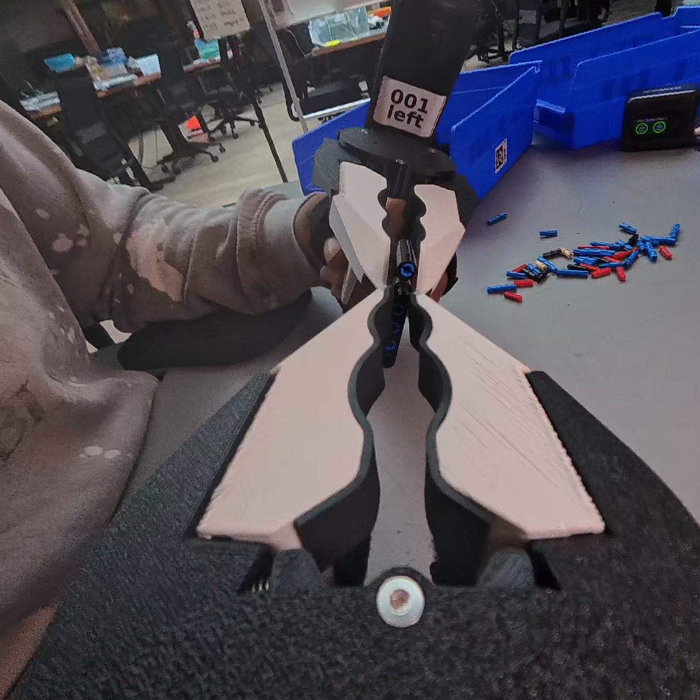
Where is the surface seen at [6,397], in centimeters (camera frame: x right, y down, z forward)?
(-17.7, 2.3, 25.1)

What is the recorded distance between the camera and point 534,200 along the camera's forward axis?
0.43 metres

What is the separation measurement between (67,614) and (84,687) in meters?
0.01

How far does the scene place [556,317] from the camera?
0.940 feet

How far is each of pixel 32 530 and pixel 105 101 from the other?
4.77m

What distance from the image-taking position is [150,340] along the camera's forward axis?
40.5 cm

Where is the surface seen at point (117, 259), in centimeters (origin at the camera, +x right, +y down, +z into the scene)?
(-19.5, -8.1, 39.0)

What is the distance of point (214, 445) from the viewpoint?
8.2 centimetres

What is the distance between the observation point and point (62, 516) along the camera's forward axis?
25.7 centimetres

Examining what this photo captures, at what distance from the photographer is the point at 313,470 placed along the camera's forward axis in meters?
0.07

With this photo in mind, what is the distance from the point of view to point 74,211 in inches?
14.26

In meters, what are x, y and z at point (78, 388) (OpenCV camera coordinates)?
(-0.172, 0.023, 0.303)

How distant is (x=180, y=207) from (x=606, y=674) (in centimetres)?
44.8

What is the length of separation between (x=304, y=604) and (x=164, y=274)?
15.03 inches

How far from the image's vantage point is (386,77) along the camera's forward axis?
9.12 inches

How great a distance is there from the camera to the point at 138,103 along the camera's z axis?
4133 mm
